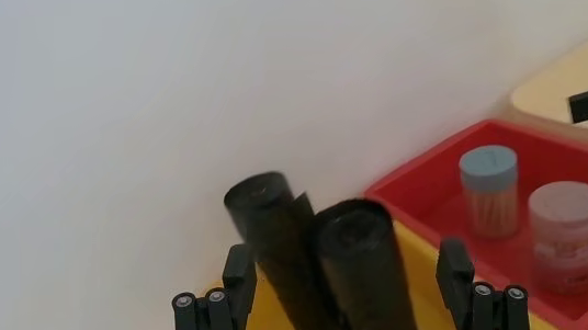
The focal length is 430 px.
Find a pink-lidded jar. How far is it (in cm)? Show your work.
Position in the image: (565, 208)
Edges: (566, 181), (566, 293)
Size in the image = 293 − 181 = 112 px
Physical size ≈ 9.0 cm
Distance from the camera = focal length × physical size ÷ size in the image = 430 × 9.0 ÷ 112 = 34.6 cm
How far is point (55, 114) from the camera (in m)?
0.29
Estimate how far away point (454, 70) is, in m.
0.46
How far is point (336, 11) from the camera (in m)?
0.38
